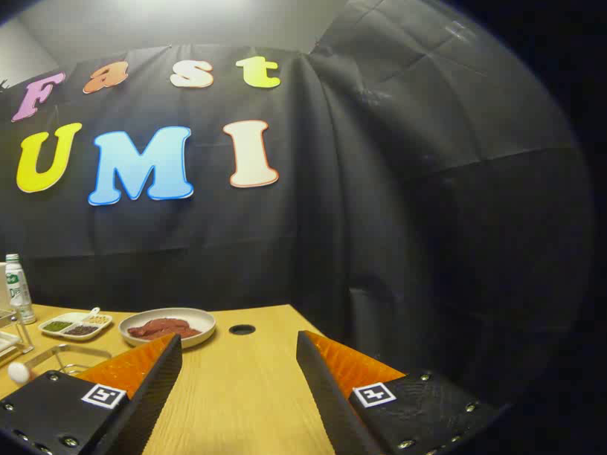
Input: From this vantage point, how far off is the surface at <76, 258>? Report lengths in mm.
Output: 498 mm or so.
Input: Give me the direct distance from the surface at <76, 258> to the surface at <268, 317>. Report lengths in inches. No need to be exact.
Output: They're about 24 in apart.
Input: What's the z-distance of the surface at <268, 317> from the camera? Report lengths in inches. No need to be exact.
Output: Estimated at 21 in.
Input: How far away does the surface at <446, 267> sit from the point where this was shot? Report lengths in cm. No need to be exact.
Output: 56 cm or so.
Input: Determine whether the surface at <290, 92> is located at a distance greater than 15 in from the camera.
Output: yes
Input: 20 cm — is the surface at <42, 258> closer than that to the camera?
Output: no
